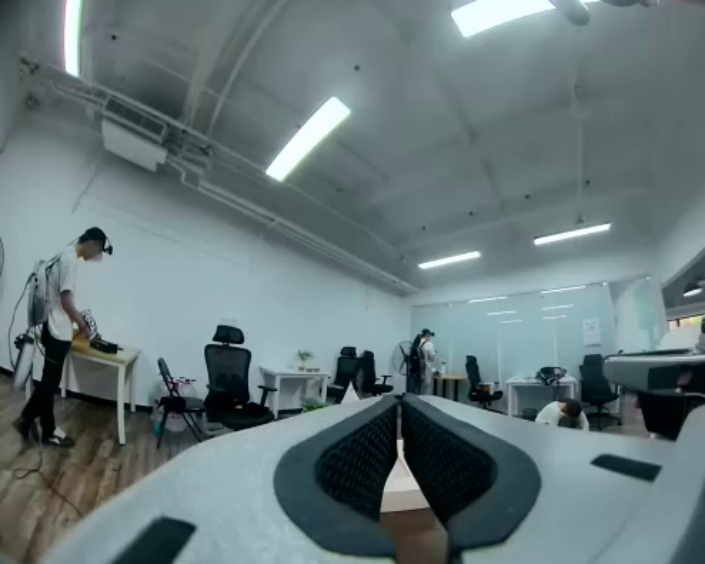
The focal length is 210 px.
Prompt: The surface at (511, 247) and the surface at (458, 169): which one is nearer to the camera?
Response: the surface at (458, 169)

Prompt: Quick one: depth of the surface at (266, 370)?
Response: about 2.9 m

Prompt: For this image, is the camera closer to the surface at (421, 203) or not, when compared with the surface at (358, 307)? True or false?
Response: true

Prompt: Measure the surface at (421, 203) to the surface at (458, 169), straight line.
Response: about 1.0 m

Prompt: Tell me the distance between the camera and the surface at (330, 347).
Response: about 3.9 m

